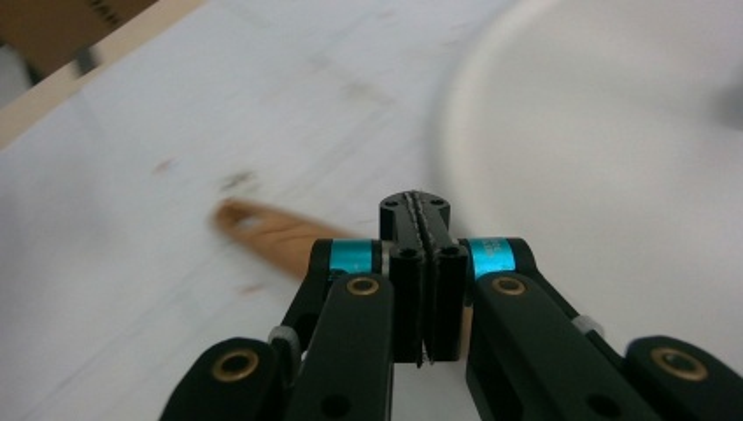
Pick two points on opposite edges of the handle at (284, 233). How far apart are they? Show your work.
True size ≈ 2.4 cm
Edges: (273, 265), (292, 212)
Size in the image = √((292 - 273)² + (265 - 212)²) = 56 px
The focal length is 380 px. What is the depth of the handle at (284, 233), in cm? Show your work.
Depth = focal length · true size / size in the image = 380 · 2.4 / 56 = 16.3 cm
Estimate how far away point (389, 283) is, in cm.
7.0
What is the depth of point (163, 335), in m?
0.152
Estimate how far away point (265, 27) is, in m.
0.247
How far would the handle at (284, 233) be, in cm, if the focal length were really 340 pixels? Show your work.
Depth = focal length · true size / size in the image = 340 · 2.4 / 56 = 14.6 cm
